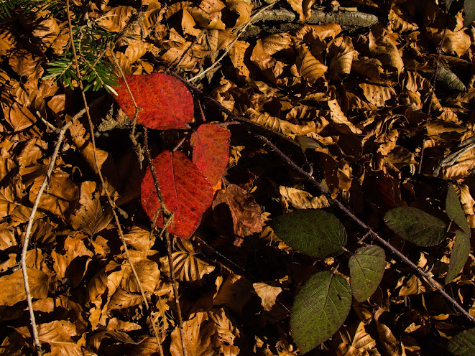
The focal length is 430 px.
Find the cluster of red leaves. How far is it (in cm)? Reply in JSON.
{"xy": [175, 166], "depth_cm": 35.3}
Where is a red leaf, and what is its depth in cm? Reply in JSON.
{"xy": [177, 192], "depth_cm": 34.8}
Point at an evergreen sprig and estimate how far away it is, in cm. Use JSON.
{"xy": [2, 7], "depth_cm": 32.9}
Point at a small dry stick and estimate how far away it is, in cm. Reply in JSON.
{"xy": [369, 229], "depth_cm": 38.2}
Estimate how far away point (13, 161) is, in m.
0.368
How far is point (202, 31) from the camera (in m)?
0.450
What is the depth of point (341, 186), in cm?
42.0
